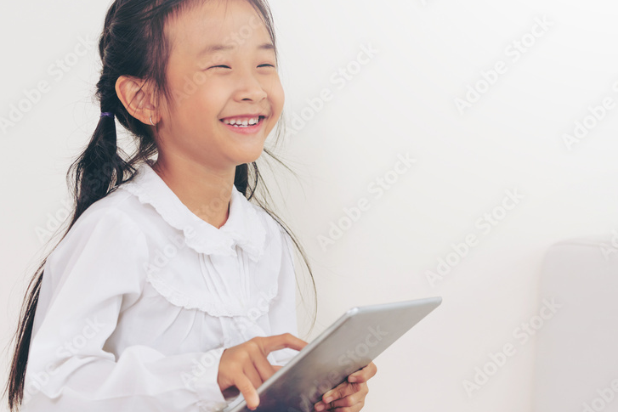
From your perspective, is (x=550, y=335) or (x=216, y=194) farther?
(x=550, y=335)

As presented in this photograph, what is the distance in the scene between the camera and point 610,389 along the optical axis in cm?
129

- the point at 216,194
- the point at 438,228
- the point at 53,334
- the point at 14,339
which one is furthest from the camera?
the point at 438,228

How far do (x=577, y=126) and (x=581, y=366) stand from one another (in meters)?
0.47

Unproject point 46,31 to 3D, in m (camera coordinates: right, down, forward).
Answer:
(-0.43, -0.29, 1.18)

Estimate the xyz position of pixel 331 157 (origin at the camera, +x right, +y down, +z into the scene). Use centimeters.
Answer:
(4, -9, 134)

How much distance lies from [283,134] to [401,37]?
29 cm

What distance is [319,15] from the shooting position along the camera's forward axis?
4.29 ft

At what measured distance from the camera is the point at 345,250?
1.37m

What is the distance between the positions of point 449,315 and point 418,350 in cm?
9

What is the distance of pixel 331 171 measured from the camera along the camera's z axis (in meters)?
1.35

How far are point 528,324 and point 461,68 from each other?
1.73ft

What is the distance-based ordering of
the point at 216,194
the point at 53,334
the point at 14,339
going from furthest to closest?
the point at 14,339 → the point at 216,194 → the point at 53,334

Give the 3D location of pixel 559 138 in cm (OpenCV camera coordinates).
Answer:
(49, -13, 145)

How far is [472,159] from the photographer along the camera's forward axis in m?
1.42

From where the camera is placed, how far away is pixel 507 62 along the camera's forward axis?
143 cm

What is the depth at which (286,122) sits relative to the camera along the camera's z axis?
1305 mm

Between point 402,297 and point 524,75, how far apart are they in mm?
494

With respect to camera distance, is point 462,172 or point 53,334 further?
point 462,172

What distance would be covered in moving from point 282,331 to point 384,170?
447 mm

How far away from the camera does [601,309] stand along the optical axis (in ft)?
4.30

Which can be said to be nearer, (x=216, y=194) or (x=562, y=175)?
(x=216, y=194)

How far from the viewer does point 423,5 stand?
1370mm
